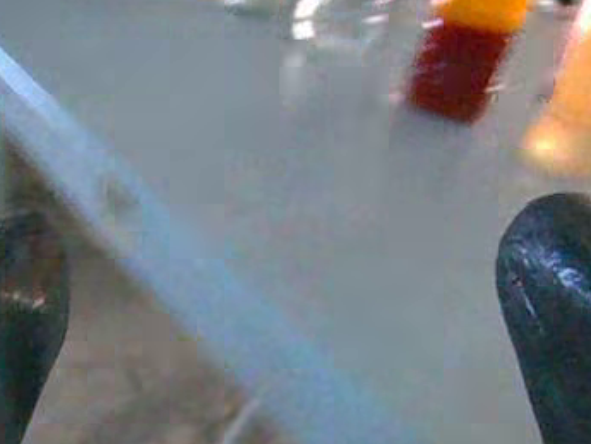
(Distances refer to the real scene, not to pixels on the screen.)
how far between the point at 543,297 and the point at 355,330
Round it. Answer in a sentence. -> The Euclidean distance from the point at 543,297 to the point at 355,330 measures 5 inches.
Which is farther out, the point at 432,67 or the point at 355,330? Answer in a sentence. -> Given the point at 432,67 and the point at 355,330, the farther one from the lens is the point at 432,67.
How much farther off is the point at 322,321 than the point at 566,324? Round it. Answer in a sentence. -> Compared with the point at 566,324, the point at 322,321 is farther from the lens by 5 inches.
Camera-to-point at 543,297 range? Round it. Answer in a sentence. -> Seen from the camera, the point at 543,297 lies at a depth of 4 inches.
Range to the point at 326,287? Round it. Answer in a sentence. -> The z-distance from the camera to the point at 326,287 is 9 inches.
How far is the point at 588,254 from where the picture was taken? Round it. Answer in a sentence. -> In camera coordinates, the point at 588,254 has a depth of 3 inches.
